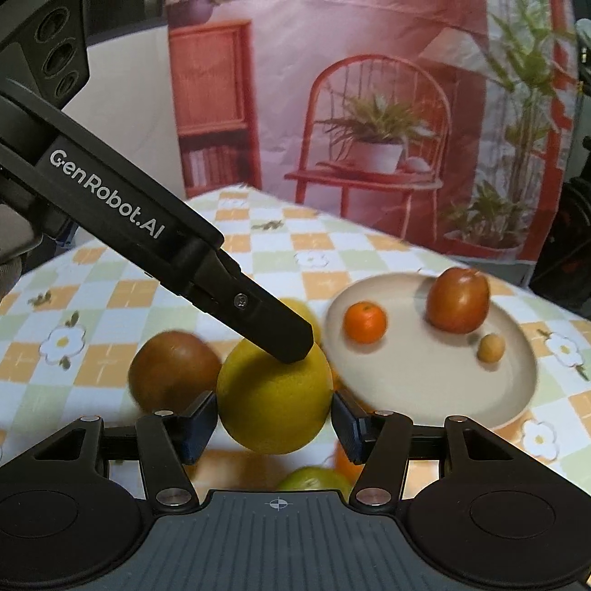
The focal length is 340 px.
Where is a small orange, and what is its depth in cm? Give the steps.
Location: (364, 321)
Edge pixels: (343, 322), (387, 322)
Size in the image = 387 - 343 = 44 px
Physical size ~ 3.7 cm
Depth = focal length * physical size / size in the image = 340 * 3.7 / 44 = 28.6 cm
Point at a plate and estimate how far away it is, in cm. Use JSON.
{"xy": [422, 372], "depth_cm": 26.1}
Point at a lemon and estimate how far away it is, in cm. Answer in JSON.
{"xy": [273, 407], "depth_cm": 12.5}
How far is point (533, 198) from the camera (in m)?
0.845
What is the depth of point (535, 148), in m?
0.738
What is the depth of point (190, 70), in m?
0.653
